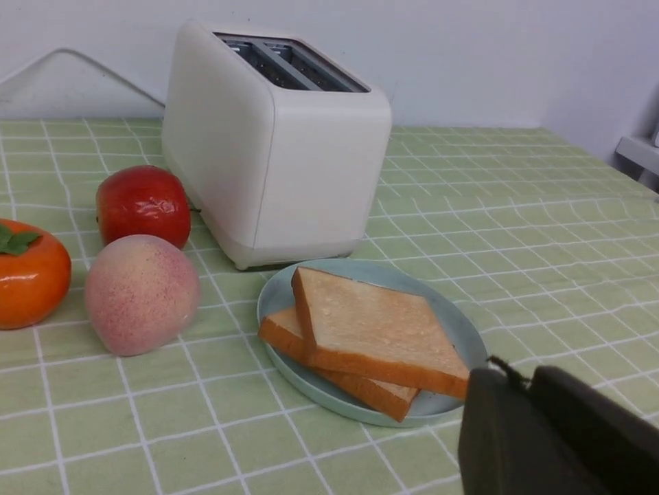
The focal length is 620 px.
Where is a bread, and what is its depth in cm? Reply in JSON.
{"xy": [373, 334], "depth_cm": 43.4}
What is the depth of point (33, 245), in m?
0.43
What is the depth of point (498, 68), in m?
1.03
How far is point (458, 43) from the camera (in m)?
0.97
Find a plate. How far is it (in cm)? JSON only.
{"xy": [434, 404], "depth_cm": 45.3}
